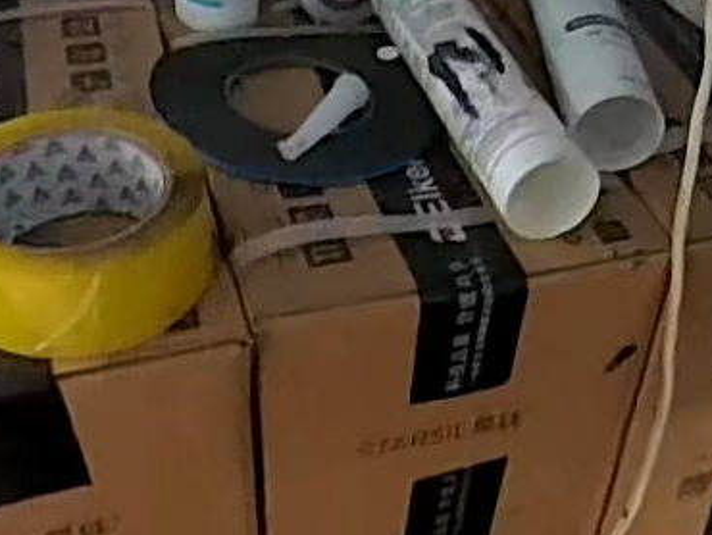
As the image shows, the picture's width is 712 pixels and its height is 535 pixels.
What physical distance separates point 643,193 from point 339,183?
0.507ft

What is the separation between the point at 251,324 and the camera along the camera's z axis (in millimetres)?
474

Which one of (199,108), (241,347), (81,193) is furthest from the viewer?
(199,108)

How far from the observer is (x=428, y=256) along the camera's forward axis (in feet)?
1.65

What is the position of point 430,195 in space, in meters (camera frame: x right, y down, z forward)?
(0.037, -0.036, 0.542)

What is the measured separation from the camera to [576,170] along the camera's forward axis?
1.650 ft

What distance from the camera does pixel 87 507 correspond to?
0.51 metres

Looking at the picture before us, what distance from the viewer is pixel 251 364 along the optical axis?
0.47 m

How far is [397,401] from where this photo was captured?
1.731ft

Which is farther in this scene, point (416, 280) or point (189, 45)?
point (189, 45)

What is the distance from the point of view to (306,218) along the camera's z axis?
1.723 feet

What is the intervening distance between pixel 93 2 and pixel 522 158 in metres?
0.30

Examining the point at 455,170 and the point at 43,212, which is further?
the point at 455,170

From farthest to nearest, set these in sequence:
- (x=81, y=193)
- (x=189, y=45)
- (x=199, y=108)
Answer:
(x=189, y=45) → (x=199, y=108) → (x=81, y=193)

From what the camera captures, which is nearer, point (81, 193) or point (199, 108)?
point (81, 193)

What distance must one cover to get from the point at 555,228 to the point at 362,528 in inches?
8.24

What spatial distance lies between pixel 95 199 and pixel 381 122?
16.2 cm

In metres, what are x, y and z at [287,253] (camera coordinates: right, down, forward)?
(-0.031, -0.007, 0.504)

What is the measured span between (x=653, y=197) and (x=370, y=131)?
0.16 metres

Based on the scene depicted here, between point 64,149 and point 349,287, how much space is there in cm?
13.9

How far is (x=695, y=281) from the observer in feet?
1.69

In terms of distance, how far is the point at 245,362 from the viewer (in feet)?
1.53

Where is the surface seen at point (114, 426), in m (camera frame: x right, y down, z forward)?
(-0.100, 0.066, 0.469)
